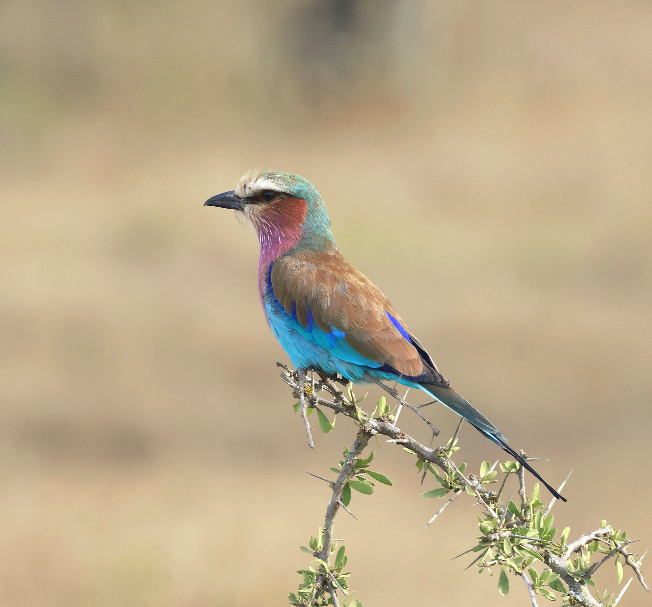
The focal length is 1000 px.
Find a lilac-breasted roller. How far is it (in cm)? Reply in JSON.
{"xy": [334, 297], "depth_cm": 67.4}
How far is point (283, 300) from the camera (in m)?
0.69
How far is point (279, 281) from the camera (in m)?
0.70
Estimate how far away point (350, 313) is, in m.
0.67
